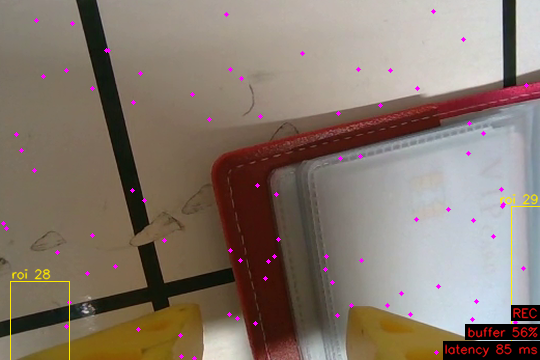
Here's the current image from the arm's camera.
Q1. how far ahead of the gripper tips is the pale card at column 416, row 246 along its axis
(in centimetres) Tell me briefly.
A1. Roughly 1.5 centimetres ahead of the tips.

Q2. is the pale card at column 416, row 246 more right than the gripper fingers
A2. Yes.

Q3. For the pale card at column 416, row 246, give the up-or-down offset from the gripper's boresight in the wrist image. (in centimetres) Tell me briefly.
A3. 1.1 centimetres up relative to the gripper axis.

